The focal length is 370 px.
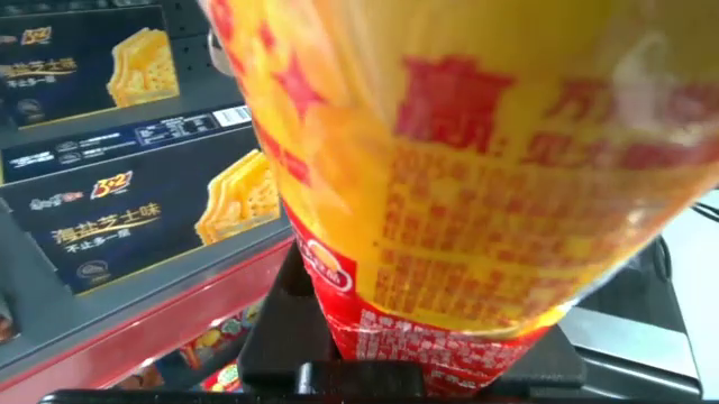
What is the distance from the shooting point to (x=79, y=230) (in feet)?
0.766

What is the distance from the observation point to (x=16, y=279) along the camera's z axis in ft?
0.805

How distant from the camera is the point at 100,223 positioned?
239mm

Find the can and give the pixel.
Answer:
[472,192]

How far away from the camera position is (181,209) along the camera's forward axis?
0.270 meters

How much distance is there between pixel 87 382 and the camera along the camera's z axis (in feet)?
0.782
